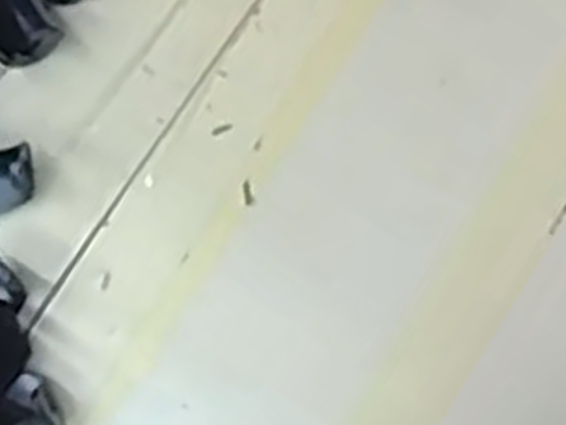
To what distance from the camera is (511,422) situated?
224 millimetres

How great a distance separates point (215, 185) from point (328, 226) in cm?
2.2

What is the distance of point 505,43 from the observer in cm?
23.3

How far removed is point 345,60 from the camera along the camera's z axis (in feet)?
0.767

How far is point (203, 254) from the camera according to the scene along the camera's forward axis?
9.02 inches

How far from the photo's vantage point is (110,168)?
23.2cm

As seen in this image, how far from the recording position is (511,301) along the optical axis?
0.227 meters

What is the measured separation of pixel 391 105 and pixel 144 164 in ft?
0.155

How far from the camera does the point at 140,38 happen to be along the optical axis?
236mm

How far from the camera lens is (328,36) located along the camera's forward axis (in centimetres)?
23.5

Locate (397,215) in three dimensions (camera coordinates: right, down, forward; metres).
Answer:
(0.021, 0.001, 0.229)

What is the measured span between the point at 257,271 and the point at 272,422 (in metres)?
0.027

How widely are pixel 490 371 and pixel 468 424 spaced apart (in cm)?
1.0

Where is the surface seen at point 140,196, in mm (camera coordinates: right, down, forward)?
(-27, -3, 231)

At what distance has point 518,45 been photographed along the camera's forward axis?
0.233 metres

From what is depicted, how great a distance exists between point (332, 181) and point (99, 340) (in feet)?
0.170

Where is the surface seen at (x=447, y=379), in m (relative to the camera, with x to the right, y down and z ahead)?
(0.029, 0.030, 0.224)
